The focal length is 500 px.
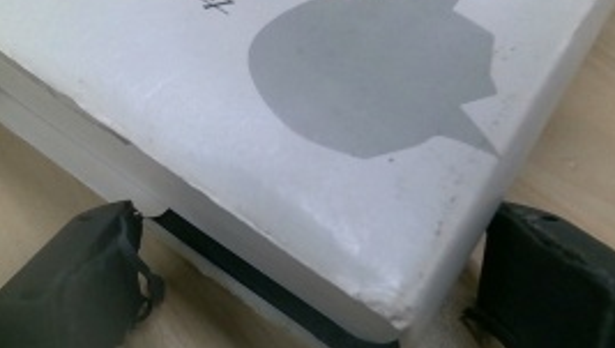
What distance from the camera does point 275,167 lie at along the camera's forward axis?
7.6 centimetres

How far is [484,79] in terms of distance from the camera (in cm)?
8.8

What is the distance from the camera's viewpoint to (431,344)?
0.332 ft

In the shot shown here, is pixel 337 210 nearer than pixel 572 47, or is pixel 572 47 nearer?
pixel 337 210

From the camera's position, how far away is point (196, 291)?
0.104 meters

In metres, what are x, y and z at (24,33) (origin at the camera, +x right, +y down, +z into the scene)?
(-0.050, -0.025, 0.086)

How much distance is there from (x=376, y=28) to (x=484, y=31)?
0.019 meters

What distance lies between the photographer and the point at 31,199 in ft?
0.374

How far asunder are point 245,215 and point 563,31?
0.219 feet

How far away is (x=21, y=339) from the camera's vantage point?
59 millimetres

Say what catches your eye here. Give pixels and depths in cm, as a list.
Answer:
- book (261, 77): 8.4 cm

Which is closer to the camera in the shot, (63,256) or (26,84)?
(63,256)

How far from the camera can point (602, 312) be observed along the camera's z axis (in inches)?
2.62

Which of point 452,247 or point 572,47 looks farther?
point 572,47

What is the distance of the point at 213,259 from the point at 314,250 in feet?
0.130

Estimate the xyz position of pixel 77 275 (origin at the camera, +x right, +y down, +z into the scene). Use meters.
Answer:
(-0.031, 0.014, 0.065)

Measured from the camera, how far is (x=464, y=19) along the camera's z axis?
0.310 ft
